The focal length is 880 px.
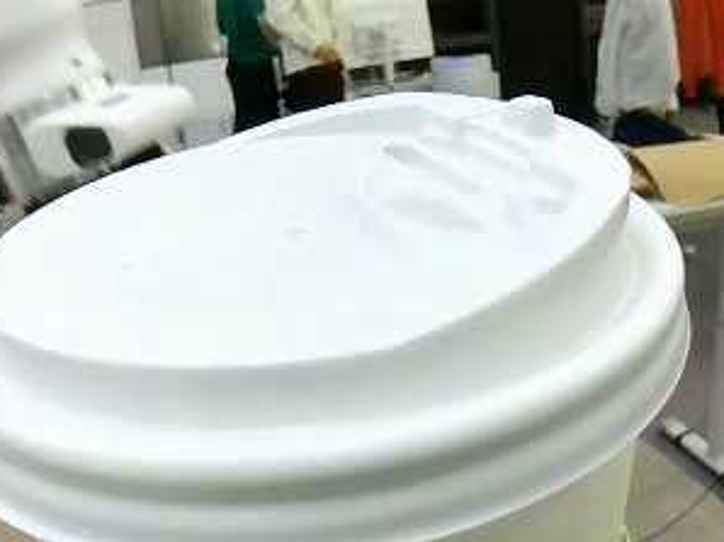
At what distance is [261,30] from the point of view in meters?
4.423

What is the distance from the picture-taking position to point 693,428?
2.480 metres

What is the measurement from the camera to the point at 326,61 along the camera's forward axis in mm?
4166

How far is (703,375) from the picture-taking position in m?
2.820

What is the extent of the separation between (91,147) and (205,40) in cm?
572.7

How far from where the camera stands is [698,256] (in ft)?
12.786

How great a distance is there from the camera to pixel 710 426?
7.651 ft

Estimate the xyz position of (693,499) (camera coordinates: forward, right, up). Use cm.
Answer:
(219.5, 88.8, -60.0)

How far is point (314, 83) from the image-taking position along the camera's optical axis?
4264 millimetres

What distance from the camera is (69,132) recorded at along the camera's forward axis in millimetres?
456

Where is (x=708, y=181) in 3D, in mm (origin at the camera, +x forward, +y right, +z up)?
(1766, 730, 191)

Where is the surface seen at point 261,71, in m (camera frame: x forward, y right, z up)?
(4.562, -0.524, 1.050)

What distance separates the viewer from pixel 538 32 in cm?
656.6
